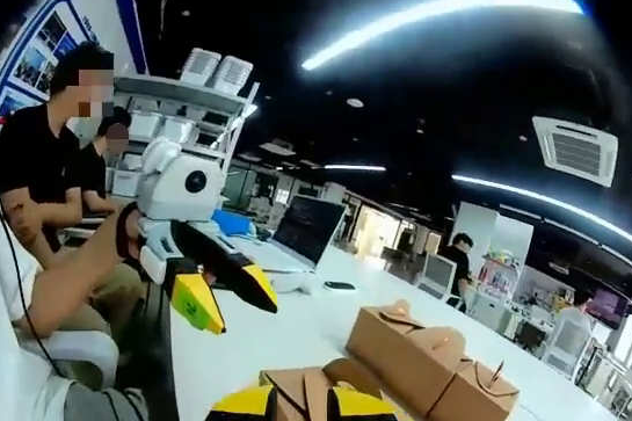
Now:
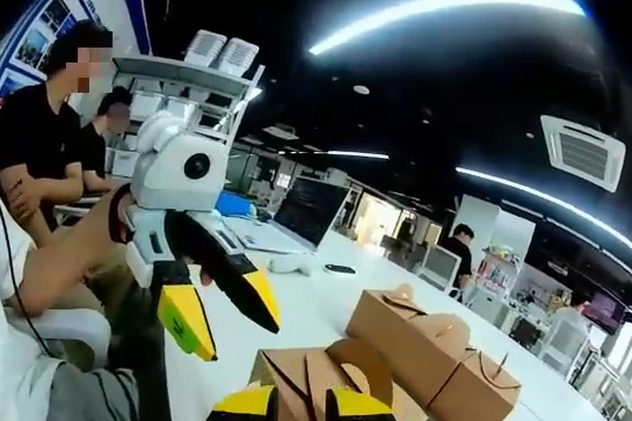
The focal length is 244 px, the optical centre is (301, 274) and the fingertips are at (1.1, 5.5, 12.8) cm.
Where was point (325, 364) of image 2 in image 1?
[322, 382]
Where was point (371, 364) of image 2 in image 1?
[366, 384]
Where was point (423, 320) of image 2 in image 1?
[420, 334]
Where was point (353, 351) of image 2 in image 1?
[348, 372]
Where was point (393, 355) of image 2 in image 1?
[390, 369]
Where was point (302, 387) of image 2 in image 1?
[300, 403]
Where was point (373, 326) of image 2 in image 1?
[372, 342]
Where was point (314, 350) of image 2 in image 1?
[312, 370]
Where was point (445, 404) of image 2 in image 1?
[443, 412]
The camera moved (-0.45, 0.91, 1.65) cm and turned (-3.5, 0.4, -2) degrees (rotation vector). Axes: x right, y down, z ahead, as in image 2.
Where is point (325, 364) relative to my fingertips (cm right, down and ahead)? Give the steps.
In image 1: (322, 382)
Lens distortion: small
Corrected for the turn = (322, 382) rotated by (3.5, -0.4, 2) degrees = (316, 365)
Disparity in x = 316 − 325 = -9 px, too small to triangulate
Depth by eye ≈ 15.8 cm
Right of the camera ≈ 1.7 cm
Down from the camera ≈ 6.1 cm
Offset = (right, down, depth) − fingertips = (1.7, 6.1, 15.8) − (1.1, 5.5, 12.8) = (0.6, 0.6, 3.0) cm
If I closed now, would that point be between the fingertips? no
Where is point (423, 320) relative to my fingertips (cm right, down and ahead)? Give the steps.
In image 1: (420, 334)
Lens distortion: too large to triangulate
Depth by eye ≈ 30.3 cm
Right of the camera ≈ 16.9 cm
Down from the camera ≈ 6.3 cm
Offset = (right, down, depth) − fingertips = (16.9, 6.3, 30.3) − (1.1, 5.5, 12.8) = (15.8, 0.8, 17.5) cm
If I closed now, would that point be between the fingertips? no
